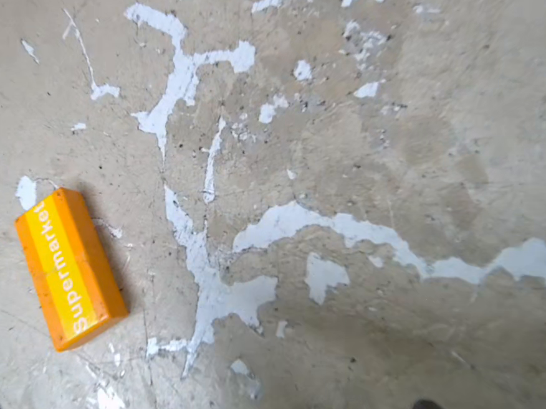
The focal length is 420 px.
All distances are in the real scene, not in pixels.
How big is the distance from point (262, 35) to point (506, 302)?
0.130 meters

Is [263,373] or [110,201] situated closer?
[263,373]

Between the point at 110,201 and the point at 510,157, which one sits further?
the point at 110,201

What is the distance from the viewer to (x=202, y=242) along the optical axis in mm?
171

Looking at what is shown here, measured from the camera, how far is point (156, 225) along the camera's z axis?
0.575 feet

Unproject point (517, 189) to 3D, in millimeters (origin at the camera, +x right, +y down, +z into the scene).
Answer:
(80, -5, 158)

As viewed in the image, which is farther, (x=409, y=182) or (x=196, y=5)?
(x=196, y=5)

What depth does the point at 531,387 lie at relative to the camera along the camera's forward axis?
0.488ft

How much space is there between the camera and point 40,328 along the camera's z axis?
17.6 centimetres

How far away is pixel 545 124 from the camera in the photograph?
0.160 metres

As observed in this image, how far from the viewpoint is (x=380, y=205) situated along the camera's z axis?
164 mm

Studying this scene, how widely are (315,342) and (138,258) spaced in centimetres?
7.8

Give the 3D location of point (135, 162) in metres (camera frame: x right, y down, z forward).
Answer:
(-0.063, -0.018, 0.182)

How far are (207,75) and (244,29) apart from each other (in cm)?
2.5

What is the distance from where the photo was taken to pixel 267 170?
172 mm

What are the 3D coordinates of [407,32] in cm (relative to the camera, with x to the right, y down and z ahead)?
(5.1, -6.3, 17.3)

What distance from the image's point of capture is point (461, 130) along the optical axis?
0.164m

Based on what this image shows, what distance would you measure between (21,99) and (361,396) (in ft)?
0.650

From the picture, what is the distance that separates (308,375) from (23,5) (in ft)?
0.727

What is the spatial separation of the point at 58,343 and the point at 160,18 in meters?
0.143

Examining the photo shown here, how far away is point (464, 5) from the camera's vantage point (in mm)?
171
